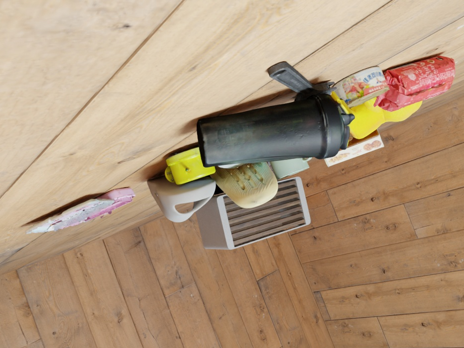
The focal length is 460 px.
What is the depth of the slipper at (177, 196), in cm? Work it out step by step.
Edge pixels: (148, 186), (216, 186)
Physical size parallel to the image plane ≈ 13.6 cm
Apparent size = 216 − 148 = 68 px
Depth = focal length × physical size ÷ apparent size = 460 × 13.6 ÷ 68 = 92.0 cm
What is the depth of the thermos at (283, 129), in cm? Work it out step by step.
Edge pixels: (199, 152), (352, 119)
Physical size parallel to the image plane ≈ 22.4 cm
Apparent size = √((352 − 199)² + (152 − 119)²) = 157 px
Depth = focal length × physical size ÷ apparent size = 460 × 22.4 ÷ 157 = 65.6 cm
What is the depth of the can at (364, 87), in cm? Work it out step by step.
Edge pixels: (332, 93), (382, 70)
Physical size parallel to the image plane ≈ 9.1 cm
Apparent size = √((382 − 332)² + (93 − 70)²) = 55 px
Depth = focal length × physical size ÷ apparent size = 460 × 9.1 ÷ 55 = 76.1 cm
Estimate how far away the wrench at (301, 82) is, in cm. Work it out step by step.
Edge pixels: (268, 68), (329, 94)
Physical size parallel to the image plane ≈ 9.3 cm
Apparent size = √((329 − 268)² + (94 − 68)²) = 66 px
Depth = focal length × physical size ÷ apparent size = 460 × 9.3 ÷ 66 = 64.8 cm
